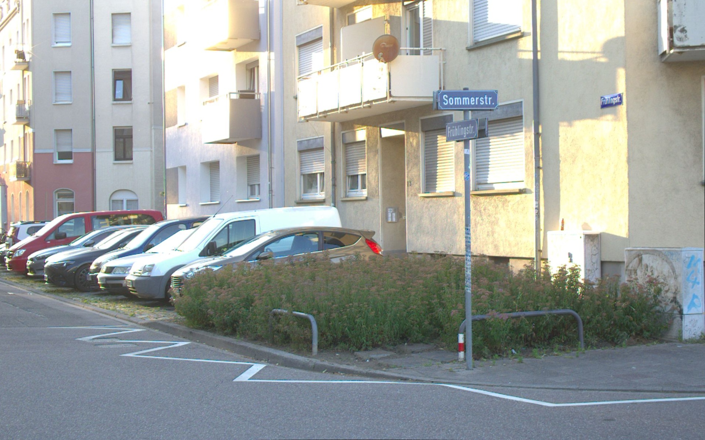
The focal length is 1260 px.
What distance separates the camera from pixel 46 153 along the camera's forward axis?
75494mm

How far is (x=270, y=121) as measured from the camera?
3578 cm

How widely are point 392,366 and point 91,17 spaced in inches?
2549

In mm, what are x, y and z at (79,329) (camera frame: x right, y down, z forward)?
(-4061, 1709, 18907)

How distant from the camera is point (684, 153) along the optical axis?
64.1ft

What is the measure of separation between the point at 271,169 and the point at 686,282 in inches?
865

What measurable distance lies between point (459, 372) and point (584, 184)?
8945 mm

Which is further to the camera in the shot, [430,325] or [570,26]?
[570,26]

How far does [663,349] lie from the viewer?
45.9 ft

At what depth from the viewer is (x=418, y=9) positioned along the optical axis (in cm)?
2748

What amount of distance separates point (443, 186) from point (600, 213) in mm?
6053

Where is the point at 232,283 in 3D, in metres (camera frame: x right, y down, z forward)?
(-1.80, 1.05, 19.33)

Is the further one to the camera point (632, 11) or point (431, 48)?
point (431, 48)

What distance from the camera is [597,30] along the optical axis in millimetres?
20806

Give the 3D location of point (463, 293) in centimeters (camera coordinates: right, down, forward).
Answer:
(136, 92, 1504)

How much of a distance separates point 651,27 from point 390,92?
7.24 meters

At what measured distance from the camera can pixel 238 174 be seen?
3897 centimetres

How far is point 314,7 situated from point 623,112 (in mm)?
14484

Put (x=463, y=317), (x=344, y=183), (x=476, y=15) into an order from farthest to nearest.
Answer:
(x=344, y=183) → (x=476, y=15) → (x=463, y=317)

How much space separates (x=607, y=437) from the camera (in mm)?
8772

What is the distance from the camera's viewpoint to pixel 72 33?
7549 cm

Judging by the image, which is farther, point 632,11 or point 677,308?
point 632,11

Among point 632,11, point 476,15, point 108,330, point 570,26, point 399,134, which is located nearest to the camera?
point 108,330
